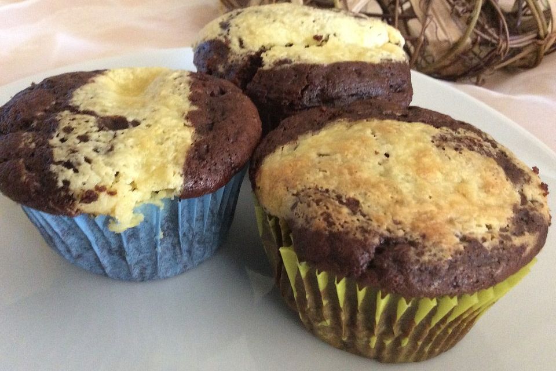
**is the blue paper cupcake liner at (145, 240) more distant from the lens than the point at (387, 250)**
yes

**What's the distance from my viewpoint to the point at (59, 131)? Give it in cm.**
22.0

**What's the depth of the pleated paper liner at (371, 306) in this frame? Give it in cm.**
20.3

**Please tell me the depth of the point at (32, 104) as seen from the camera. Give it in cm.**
23.1

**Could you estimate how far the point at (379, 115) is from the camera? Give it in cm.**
23.7

